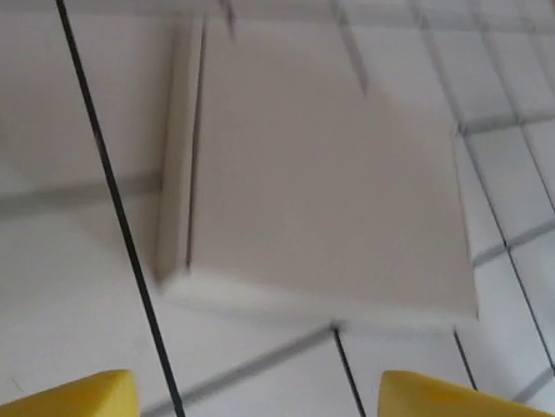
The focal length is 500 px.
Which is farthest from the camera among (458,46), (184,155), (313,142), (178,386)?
(458,46)

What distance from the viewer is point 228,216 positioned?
0.235m

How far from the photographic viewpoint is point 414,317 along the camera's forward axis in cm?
30.0

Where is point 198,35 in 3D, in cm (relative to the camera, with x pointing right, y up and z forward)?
(-4.5, 9.8, 27.9)

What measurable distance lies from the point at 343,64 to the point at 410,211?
0.113 meters

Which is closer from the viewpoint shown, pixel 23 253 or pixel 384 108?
pixel 23 253

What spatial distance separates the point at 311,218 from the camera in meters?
0.266

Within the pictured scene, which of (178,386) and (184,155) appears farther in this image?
(184,155)

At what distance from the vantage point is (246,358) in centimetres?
24.0

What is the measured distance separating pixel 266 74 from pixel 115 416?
23.7cm

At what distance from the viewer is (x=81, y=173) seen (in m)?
0.218

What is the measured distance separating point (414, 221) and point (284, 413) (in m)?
0.145

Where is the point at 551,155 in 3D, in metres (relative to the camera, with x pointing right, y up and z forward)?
(0.266, 0.051, 0.494)

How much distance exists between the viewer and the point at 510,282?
1.283 ft

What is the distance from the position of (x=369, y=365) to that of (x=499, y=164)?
0.237 meters

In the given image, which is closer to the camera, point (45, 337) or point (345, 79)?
point (45, 337)

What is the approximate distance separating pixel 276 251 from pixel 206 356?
0.060 m

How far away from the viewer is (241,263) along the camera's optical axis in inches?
9.13

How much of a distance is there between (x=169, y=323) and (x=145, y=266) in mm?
28

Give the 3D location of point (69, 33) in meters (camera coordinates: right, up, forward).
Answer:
(-0.101, 0.085, 0.234)

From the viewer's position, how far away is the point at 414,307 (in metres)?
0.295

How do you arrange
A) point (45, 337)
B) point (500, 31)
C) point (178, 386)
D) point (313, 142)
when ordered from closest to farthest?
point (45, 337)
point (178, 386)
point (313, 142)
point (500, 31)

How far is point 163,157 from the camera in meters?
0.245
